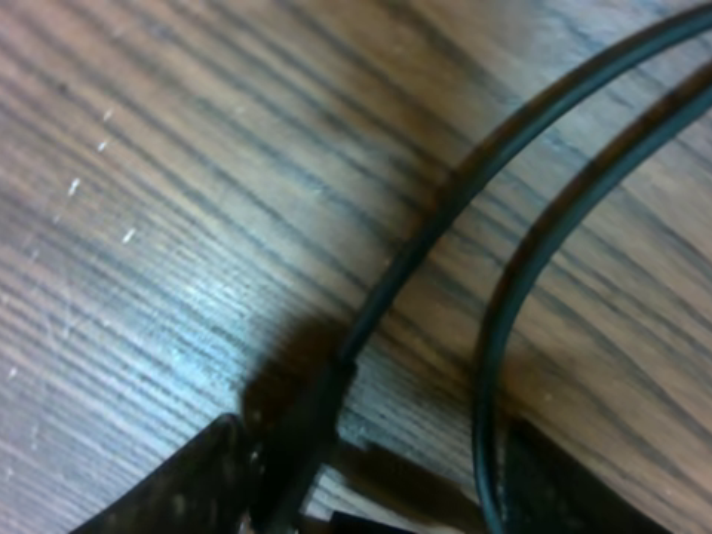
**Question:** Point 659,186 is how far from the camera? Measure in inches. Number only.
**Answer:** 3.0

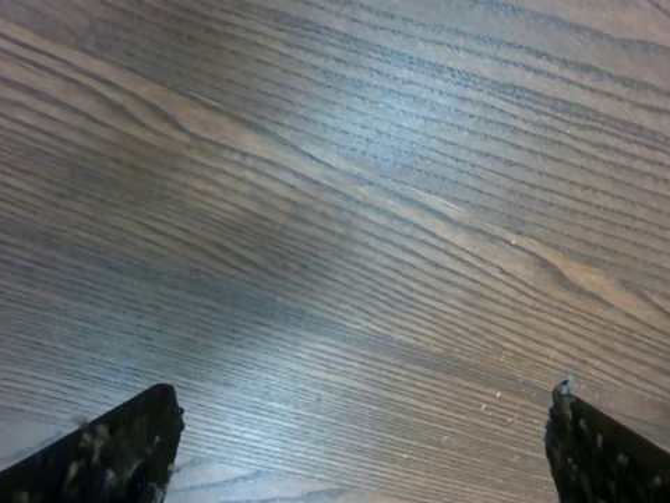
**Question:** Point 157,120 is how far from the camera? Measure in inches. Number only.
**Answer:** 7.3

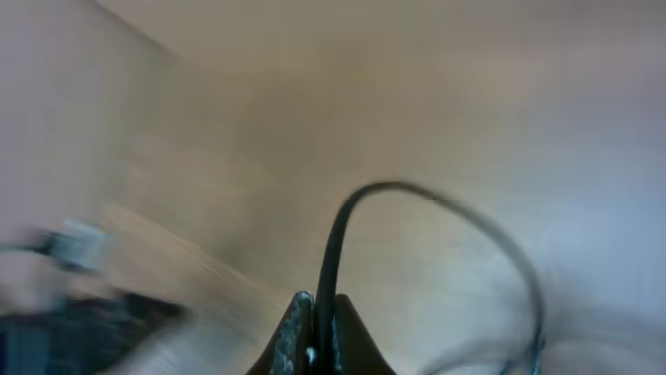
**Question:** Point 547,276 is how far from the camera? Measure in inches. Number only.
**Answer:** 12.1

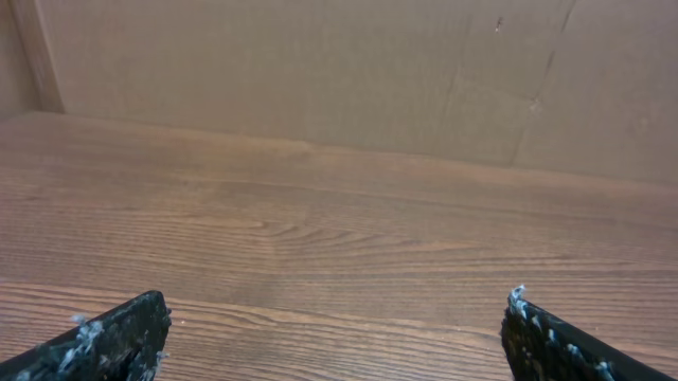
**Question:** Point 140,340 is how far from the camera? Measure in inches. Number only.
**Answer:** 3.3

